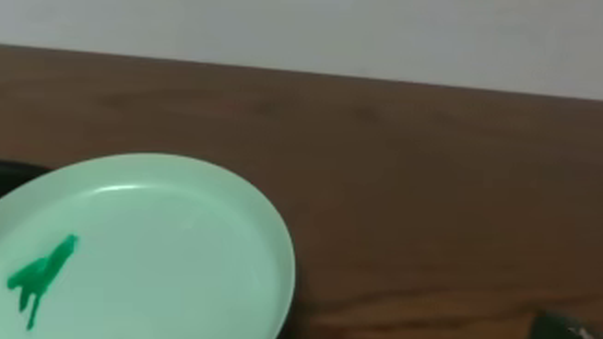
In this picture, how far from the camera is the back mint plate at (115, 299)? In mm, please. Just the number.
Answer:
298
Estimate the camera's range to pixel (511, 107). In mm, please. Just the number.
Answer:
588
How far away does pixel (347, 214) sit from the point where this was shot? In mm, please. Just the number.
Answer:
416
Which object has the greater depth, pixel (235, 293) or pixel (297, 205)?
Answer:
pixel (297, 205)
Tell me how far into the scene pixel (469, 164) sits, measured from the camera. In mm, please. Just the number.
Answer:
490
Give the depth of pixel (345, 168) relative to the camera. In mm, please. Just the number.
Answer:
464
